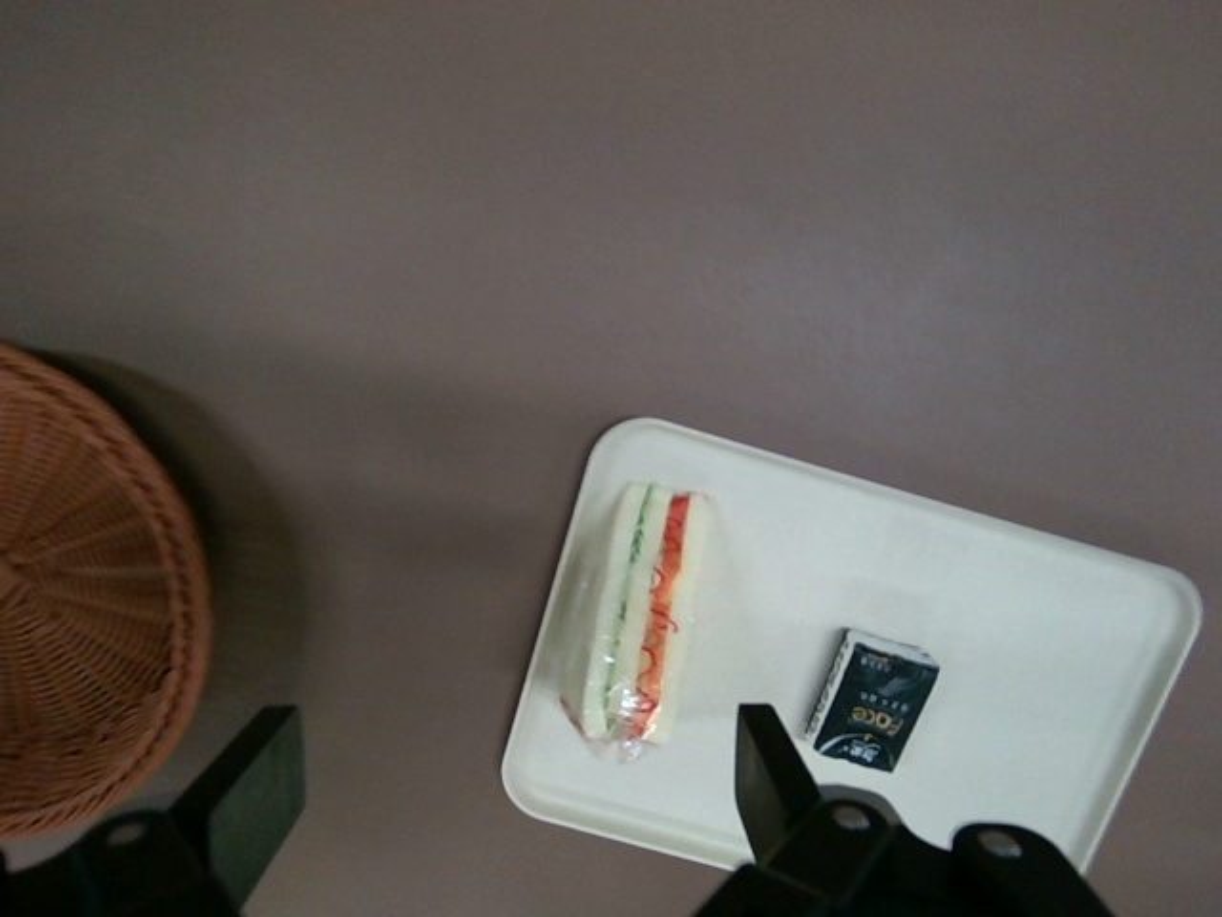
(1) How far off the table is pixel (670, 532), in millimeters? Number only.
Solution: 20
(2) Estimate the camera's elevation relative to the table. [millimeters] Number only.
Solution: 430
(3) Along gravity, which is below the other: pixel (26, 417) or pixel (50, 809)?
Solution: pixel (26, 417)
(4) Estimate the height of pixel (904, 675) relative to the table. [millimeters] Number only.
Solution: 18
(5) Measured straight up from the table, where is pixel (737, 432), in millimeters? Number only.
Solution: 0
